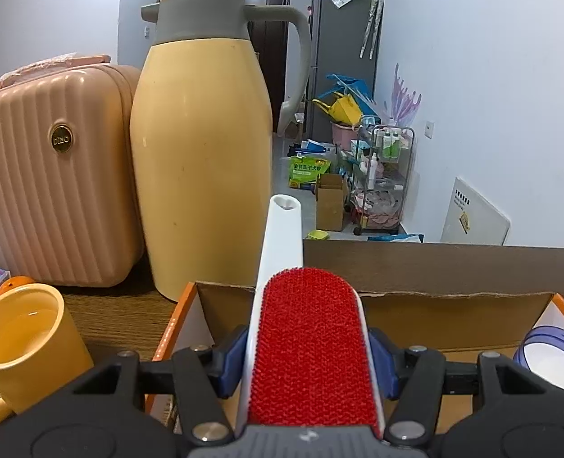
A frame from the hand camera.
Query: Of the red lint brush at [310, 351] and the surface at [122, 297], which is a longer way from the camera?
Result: That would be the surface at [122, 297].
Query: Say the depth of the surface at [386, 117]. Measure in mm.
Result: That's 2252 mm.
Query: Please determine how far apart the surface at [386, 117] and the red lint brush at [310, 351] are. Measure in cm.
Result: It comes to 241.3 cm.
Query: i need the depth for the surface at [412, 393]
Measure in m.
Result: I'd say 0.071 m.
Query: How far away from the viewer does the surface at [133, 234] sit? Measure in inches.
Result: I'd say 12.8 in.
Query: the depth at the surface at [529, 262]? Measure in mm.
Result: 412 mm or so.
